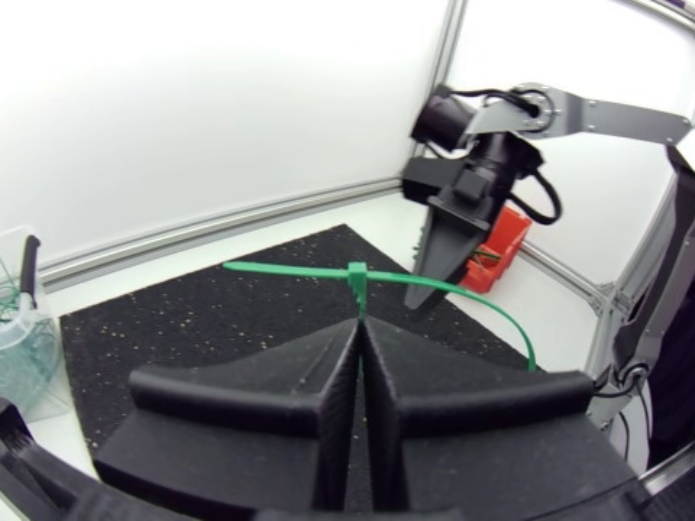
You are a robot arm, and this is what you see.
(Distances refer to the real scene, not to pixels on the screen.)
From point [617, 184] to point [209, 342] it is 885 millimeters.
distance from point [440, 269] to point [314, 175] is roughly 562 millimeters
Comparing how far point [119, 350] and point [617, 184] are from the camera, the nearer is point [119, 350].
